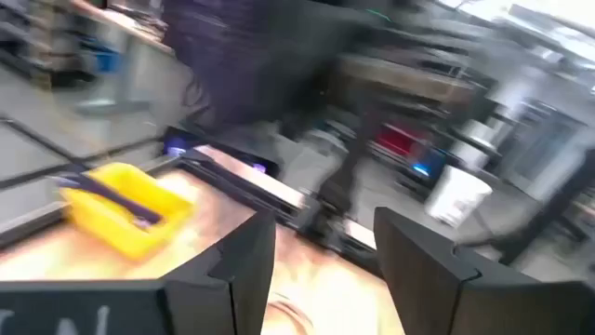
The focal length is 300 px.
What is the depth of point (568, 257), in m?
3.395
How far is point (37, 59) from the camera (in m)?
2.342
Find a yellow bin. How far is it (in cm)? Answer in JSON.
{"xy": [98, 214], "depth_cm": 43.7}
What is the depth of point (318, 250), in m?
0.684
